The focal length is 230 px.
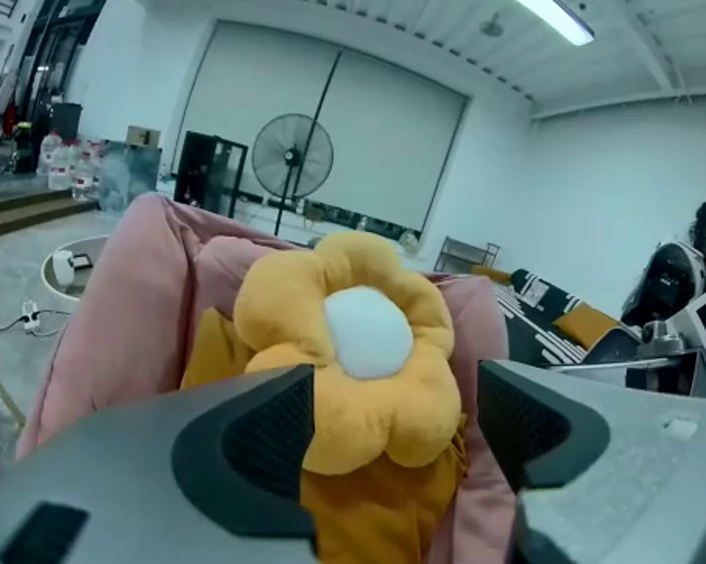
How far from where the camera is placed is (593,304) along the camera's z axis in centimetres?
148.6

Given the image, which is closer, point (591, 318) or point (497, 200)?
point (591, 318)

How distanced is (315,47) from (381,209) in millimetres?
2306

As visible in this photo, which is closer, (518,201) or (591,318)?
(591,318)

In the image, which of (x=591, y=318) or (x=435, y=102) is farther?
(x=435, y=102)

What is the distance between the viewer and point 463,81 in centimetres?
214.6

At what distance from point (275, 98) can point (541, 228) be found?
11.891 feet

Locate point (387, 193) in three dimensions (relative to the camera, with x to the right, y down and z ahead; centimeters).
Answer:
(42.6, -114.6, 293.0)

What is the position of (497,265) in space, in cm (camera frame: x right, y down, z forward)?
(195.7, -18.3, 284.6)

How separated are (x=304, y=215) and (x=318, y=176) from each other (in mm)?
771

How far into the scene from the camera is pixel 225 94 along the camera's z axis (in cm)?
237.6

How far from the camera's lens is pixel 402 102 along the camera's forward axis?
8.044ft

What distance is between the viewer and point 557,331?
1486 mm

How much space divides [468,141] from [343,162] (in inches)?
65.51

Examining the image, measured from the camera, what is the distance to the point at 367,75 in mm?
2321

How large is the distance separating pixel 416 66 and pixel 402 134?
898 mm

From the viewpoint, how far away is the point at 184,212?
1.095 ft

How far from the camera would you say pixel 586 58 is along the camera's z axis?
937 millimetres

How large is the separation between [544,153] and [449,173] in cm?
133.5

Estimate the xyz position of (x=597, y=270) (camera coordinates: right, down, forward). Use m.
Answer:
(2.173, -0.027, 1.465)

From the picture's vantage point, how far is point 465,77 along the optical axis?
211.2 centimetres
